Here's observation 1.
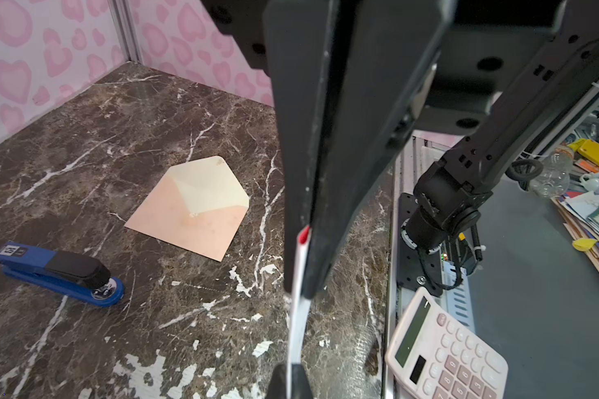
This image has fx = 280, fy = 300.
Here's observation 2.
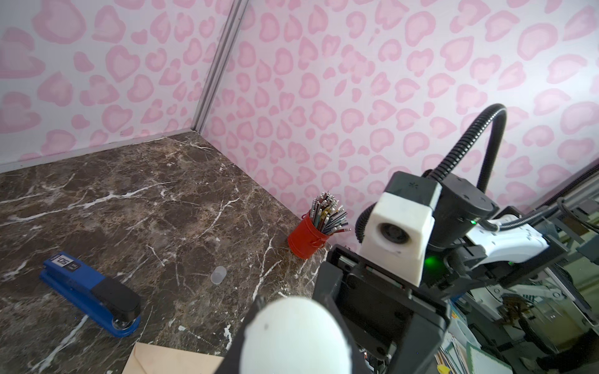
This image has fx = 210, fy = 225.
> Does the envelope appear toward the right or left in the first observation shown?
Left.
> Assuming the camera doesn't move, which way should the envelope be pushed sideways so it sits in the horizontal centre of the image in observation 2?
Right.
